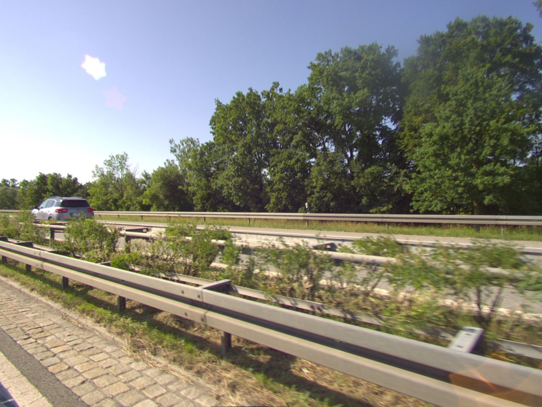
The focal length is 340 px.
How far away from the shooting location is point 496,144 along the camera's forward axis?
983 inches

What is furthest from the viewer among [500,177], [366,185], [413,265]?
[366,185]

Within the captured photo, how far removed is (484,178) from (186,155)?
1761 inches

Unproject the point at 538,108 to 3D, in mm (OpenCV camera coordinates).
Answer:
(21492, -7446, 28758)

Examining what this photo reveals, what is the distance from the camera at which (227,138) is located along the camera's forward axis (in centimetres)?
4864

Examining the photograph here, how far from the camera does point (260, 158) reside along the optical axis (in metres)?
39.8

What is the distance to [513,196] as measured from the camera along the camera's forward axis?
2564 centimetres

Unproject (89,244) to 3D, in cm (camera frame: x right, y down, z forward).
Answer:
(-524, 115, 942)

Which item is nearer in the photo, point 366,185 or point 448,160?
point 448,160

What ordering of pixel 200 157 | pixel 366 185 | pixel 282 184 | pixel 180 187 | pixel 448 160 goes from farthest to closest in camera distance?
pixel 180 187 → pixel 200 157 → pixel 282 184 → pixel 366 185 → pixel 448 160

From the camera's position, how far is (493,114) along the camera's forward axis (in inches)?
953

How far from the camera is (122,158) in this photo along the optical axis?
77.7m

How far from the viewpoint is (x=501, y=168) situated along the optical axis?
21998 mm

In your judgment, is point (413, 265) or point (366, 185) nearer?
point (413, 265)

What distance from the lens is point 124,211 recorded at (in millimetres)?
13532

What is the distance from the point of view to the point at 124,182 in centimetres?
7200

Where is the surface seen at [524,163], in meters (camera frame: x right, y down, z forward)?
(16.29, -2.52, 22.98)

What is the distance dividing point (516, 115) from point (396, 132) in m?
12.6

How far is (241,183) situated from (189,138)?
85.6 feet

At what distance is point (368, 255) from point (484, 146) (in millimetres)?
24363

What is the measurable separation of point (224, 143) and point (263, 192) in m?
12.9

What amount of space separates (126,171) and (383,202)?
2210 inches

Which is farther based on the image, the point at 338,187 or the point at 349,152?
the point at 349,152
